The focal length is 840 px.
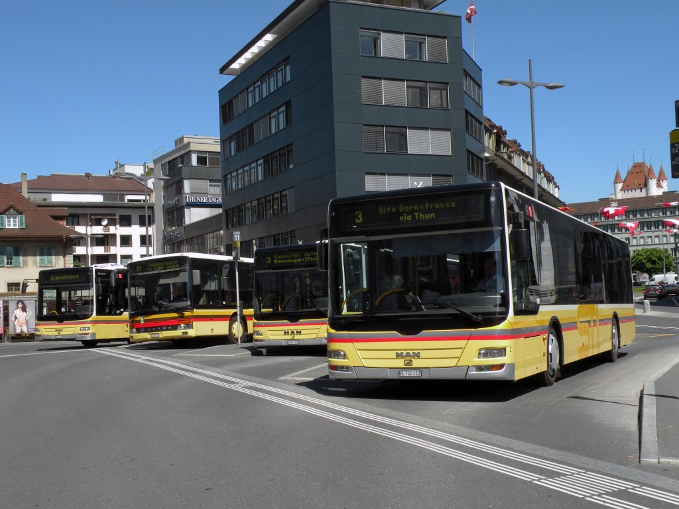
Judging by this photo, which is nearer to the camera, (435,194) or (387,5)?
(435,194)

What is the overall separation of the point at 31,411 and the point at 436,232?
19.6 feet

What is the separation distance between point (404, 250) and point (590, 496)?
583 centimetres

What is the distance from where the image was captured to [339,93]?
45.7 metres

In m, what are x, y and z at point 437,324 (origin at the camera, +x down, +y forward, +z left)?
(0.91, 10.90, -1.27)

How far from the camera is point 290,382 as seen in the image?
1438 cm

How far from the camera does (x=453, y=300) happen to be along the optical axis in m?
10.9

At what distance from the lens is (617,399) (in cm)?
1100

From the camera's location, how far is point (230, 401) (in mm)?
11789

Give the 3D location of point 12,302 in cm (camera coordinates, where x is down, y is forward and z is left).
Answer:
(243, 4247, 1653)

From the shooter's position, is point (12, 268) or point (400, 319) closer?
point (400, 319)

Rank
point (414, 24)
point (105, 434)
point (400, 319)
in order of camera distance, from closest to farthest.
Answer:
point (105, 434) → point (400, 319) → point (414, 24)

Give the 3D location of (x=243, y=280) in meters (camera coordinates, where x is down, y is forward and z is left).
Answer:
(0.89, 29.28, 3.37)

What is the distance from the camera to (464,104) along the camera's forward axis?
4975 cm

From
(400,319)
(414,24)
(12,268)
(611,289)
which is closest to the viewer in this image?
(400,319)

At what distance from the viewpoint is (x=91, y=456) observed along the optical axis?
25.3ft

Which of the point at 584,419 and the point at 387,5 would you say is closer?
the point at 584,419

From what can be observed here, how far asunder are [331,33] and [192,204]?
104 ft

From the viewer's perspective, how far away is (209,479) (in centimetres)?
652

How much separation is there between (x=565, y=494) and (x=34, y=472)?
4.30 m

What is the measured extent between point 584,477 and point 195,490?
2.95m

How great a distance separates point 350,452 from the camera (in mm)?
7496

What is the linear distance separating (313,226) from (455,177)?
28.8 feet
